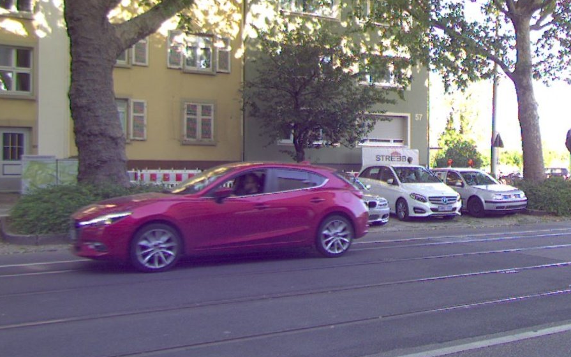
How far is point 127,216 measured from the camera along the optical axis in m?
9.44

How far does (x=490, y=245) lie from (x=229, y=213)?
450 centimetres

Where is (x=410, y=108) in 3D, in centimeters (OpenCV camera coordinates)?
(644, -344, 3170)

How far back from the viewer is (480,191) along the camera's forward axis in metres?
18.3

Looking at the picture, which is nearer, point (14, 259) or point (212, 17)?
point (14, 259)

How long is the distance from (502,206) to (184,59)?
19.5 metres

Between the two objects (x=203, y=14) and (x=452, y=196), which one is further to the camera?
(x=203, y=14)

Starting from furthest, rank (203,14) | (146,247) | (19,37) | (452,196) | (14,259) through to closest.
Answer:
(203,14), (19,37), (452,196), (14,259), (146,247)

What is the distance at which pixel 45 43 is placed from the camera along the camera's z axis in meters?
25.6

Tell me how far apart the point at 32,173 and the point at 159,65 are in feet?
37.2

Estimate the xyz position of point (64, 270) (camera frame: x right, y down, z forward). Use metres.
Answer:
(-2.76, 1.13, 8.75)

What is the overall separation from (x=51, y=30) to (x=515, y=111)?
17689mm

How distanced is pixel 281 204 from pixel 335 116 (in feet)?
53.0

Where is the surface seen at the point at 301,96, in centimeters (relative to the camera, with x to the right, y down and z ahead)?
(66, -304, 2446)

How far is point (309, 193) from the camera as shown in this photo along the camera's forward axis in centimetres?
974

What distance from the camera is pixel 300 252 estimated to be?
32.7 feet

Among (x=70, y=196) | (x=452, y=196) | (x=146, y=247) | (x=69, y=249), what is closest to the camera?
(x=146, y=247)

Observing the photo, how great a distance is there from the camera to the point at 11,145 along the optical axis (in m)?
25.6

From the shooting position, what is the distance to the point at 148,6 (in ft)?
54.0

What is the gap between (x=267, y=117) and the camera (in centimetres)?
2654

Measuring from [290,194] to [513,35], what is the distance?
15.6 meters

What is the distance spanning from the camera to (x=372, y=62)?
2572cm

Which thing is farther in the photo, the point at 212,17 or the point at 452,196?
the point at 212,17
